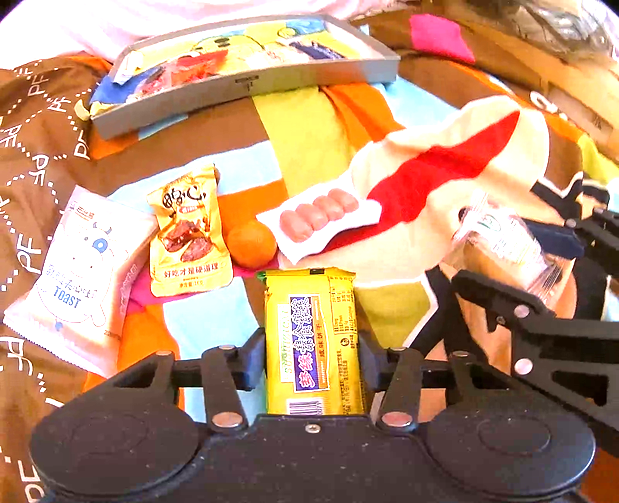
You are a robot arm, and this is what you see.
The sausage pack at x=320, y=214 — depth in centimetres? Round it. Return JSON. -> {"result_cm": 22}
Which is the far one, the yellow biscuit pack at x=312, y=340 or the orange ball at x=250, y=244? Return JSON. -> {"result": "orange ball"}
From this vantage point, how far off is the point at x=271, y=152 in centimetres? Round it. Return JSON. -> {"result_cm": 25}
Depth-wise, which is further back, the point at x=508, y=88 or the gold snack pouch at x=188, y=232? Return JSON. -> {"result": "point at x=508, y=88"}
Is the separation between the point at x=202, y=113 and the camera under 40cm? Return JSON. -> {"result": true}
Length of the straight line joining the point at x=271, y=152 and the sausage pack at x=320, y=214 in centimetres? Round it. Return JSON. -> {"result_cm": 8}
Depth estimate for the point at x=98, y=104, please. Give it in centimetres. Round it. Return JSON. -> {"result_cm": 21}
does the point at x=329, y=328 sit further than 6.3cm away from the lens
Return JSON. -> {"result": true}
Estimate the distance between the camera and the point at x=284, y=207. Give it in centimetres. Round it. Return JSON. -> {"result_cm": 24}
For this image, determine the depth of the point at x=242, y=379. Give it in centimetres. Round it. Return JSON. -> {"result_cm": 10}
